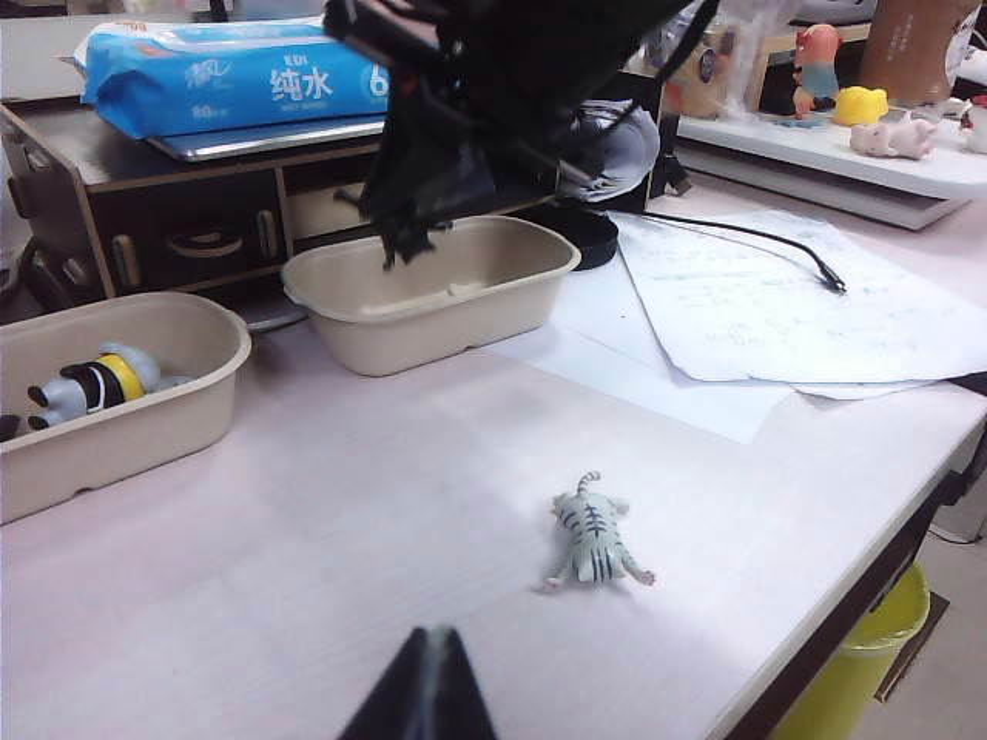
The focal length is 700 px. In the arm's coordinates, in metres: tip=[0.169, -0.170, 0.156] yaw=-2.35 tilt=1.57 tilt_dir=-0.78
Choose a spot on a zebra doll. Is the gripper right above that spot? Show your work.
Zebra doll: at (597, 555)
Spot straight below the gripper: below the picture
Error right in the picture ≈ 0.046 m
Error up in the picture ≈ 0.145 m
Picture right, in the arm's axes = (cos(yaw), sin(yaw)) = (cos(-2.35), sin(-2.35)) = (-0.703, -0.711)
Picture up, in the arm's axes = (-sin(yaw), cos(yaw)) = (0.711, -0.703)
Move = error right * picture right + error up * picture up = 0.046 * (-0.703, -0.711) + 0.145 * (0.711, -0.703) = (0.071, -0.135) m
Target = tip + move = (0.169, -0.170) + (0.071, -0.135) = (0.240, -0.305) m
Distance to move = sqrt(0.071^2 + (-0.135)^2) = 0.153 m
Lined up (within 0.02 m)? 0.153 >= 0.02, so no
